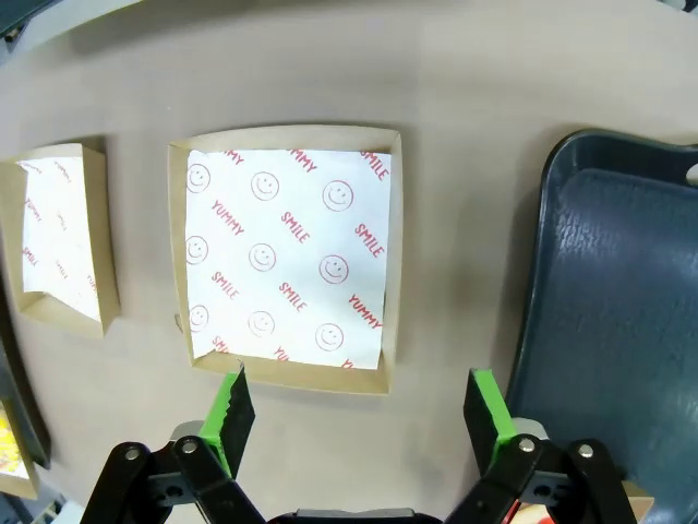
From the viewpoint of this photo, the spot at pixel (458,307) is 225 mm away.
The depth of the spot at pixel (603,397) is 216 mm.
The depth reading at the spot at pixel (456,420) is 247 mm.
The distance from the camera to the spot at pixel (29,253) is 278 mm.
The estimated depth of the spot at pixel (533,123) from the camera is 189 mm.
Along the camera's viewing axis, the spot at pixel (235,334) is 256 mm out.
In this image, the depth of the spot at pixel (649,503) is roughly 195 mm.
